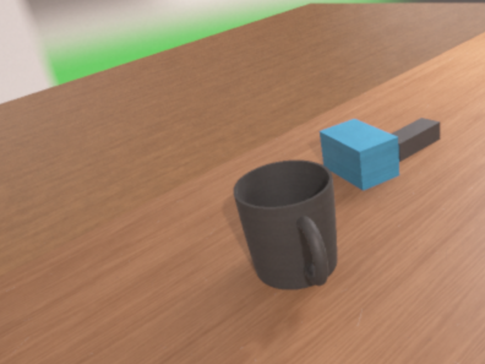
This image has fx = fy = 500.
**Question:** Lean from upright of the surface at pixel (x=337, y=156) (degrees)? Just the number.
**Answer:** 0

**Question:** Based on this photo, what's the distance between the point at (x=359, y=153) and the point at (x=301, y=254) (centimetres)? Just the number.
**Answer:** 15.6

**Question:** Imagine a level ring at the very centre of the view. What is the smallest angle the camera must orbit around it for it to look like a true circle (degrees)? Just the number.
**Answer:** 63

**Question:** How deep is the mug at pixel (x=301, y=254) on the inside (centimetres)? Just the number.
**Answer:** 7.3

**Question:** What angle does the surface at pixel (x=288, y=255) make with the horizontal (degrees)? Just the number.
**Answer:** 87

